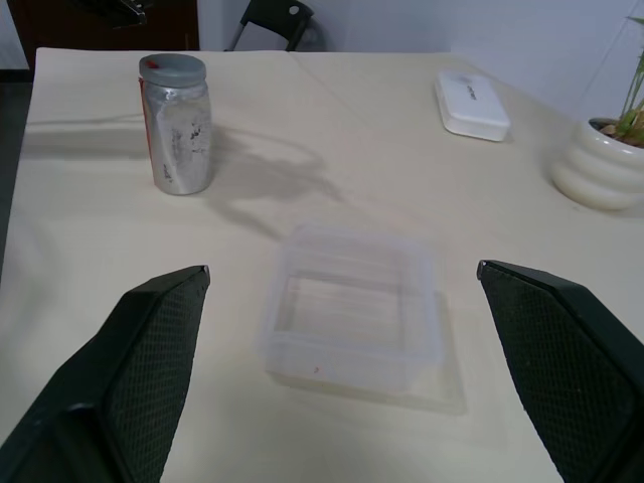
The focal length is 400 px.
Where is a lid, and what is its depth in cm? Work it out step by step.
Pixel: (164, 69)
Edges: (140, 70), (205, 70)
Size in the image = 205 - 140 = 65 px
Real size ≈ 4.7 cm
Distance from the camera = focal length × real size / size in the image = 400 × 4.7 / 65 = 28.9 cm
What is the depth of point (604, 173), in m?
0.426
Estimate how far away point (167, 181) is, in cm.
35.3
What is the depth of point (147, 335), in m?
0.066
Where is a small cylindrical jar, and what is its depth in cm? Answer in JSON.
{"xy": [175, 98], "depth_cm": 29.9}
